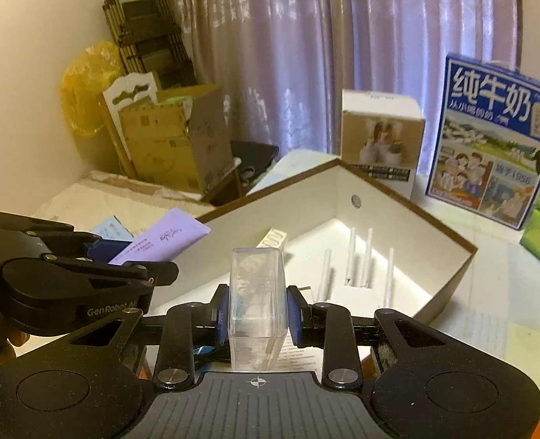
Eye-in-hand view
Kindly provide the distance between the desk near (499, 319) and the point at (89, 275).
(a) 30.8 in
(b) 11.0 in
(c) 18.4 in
c
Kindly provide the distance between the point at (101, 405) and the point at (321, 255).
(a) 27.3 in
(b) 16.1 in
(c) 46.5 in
b
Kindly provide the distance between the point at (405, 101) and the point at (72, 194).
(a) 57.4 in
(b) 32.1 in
a
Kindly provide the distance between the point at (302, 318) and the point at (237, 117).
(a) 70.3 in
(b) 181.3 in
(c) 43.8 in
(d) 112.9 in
a
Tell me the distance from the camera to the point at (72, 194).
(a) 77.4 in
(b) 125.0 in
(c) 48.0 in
c
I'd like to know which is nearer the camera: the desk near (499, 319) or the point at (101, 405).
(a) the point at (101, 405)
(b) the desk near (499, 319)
a
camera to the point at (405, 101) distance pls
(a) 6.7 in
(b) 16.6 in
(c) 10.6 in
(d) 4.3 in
b
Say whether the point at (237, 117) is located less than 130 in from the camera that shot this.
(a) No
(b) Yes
b
